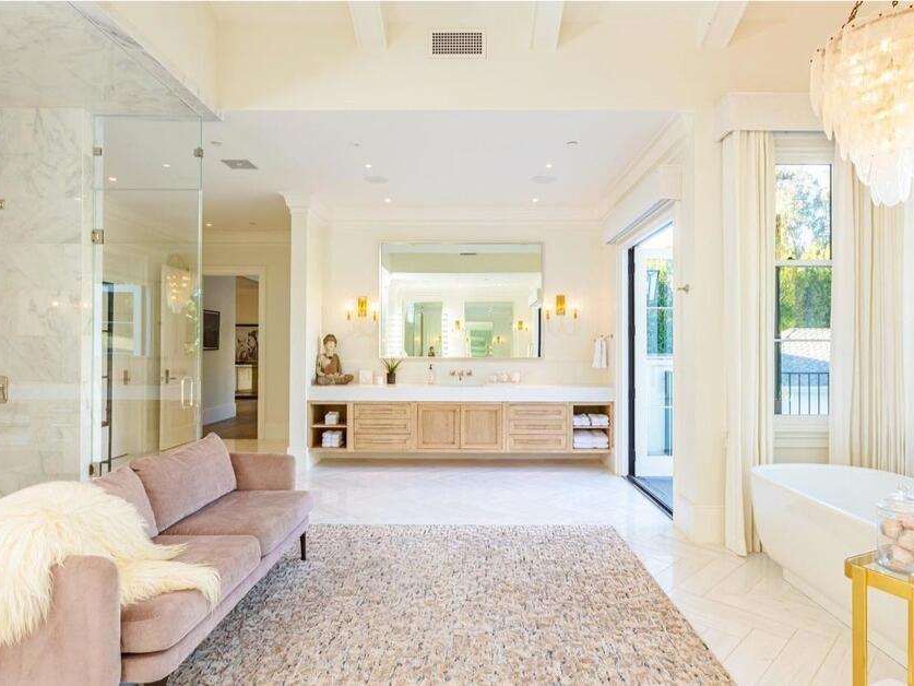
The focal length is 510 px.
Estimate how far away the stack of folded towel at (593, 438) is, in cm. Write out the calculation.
Endpoints: (572, 439), (609, 439)
Real size ~ 39.5 cm
Size in the image = 609 - 572 = 37 px
Distance = focal length * real size / size in the image = 510 * 39.5 / 37 = 544.5 cm
